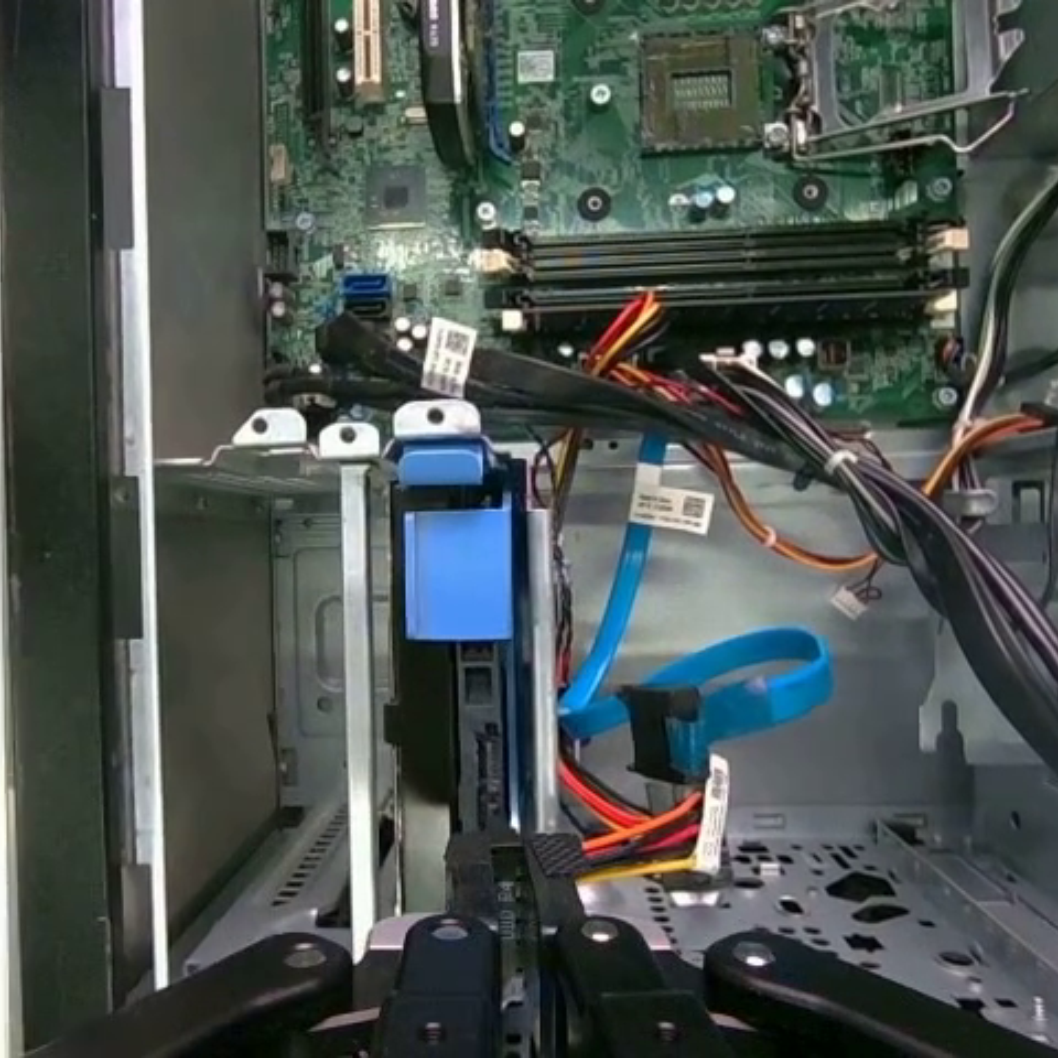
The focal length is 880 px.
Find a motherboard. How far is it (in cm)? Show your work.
Location: (505, 166)
Edge pixels: (270, 211), (957, 211)
Size in the image = 957 − 270 = 687 px
Actual size ≈ 24.2 cm
Distance = focal length × actual size ÷ size in the image = 880 × 24.2 ÷ 687 = 31.0 cm
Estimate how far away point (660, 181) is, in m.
0.31
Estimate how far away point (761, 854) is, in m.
0.30
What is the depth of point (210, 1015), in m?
0.09
